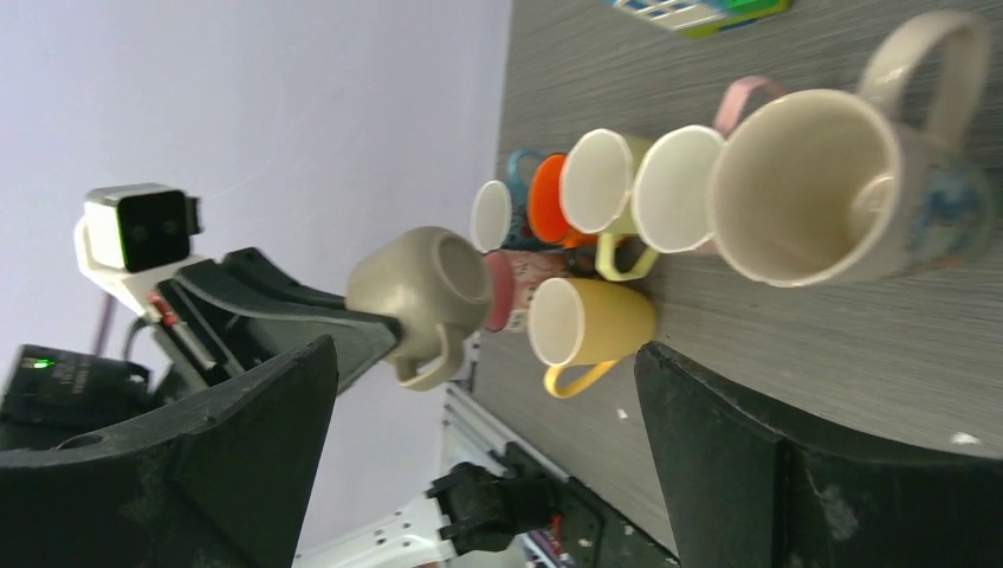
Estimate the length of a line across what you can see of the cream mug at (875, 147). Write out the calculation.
Physical size ≈ 12.4 cm
Endpoints: (718, 160), (962, 141)
Apparent size = √((962 - 718)² + (160 - 141)²) = 245 px
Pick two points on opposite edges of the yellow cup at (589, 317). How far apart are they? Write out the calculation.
Physical size ≈ 10.5 cm
Endpoints: (537, 355), (628, 289)
Apparent size = √((628 - 537)² + (355 - 289)²) = 112 px
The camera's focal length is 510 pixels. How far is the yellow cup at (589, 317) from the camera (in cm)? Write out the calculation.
Depth = focal length × physical size / apparent size = 510 × 10.5 / 112 = 47.8 cm
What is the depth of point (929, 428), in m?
0.304
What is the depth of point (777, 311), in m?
0.387
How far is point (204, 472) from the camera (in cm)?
8.1
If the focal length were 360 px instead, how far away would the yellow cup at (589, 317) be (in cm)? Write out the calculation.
Depth = focal length × physical size / apparent size = 360 × 10.5 / 112 = 33.8 cm
